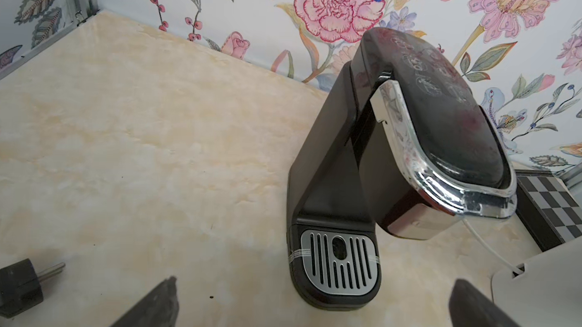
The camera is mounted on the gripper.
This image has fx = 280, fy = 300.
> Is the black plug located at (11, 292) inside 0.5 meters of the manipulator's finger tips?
yes
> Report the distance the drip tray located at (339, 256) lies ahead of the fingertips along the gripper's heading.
183 millimeters
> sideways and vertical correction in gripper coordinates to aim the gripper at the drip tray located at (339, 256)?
right 30 millimeters, down 188 millimeters
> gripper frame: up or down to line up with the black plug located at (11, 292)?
down
